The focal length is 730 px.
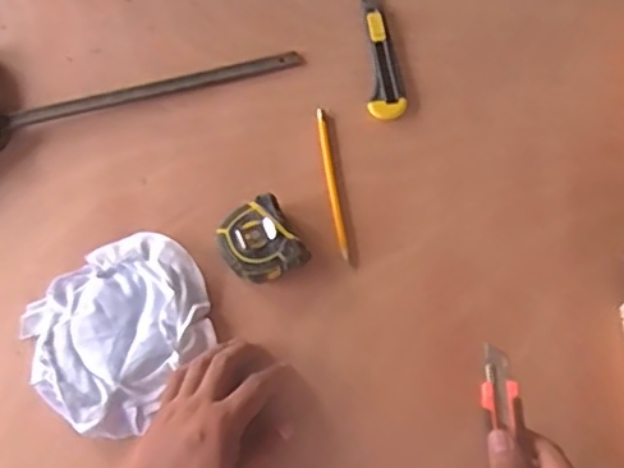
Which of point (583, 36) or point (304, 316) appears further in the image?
point (583, 36)

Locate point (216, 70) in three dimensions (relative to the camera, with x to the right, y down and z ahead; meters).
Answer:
(-0.101, -0.174, 0.768)

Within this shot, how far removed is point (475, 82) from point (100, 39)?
0.404 metres

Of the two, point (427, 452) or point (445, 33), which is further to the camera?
point (445, 33)

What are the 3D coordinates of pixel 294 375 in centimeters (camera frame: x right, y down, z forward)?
(-1.5, 12.4, 64.9)

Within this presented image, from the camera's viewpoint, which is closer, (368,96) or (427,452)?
(427,452)

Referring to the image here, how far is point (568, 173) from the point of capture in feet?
2.374

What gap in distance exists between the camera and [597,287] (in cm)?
68.0

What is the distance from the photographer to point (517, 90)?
756 millimetres

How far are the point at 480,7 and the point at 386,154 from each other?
211 mm

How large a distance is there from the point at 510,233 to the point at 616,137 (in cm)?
16.1

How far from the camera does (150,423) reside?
0.634 m

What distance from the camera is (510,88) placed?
758 mm

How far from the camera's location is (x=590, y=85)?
76.1 centimetres

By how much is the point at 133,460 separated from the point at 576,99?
1.803 ft

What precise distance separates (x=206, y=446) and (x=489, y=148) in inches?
15.41

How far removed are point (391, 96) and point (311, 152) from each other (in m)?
0.104

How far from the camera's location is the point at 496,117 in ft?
2.444

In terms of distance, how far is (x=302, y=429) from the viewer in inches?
25.19

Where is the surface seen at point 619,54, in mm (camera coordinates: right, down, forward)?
(323, -189, 772)

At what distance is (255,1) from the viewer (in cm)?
80.5
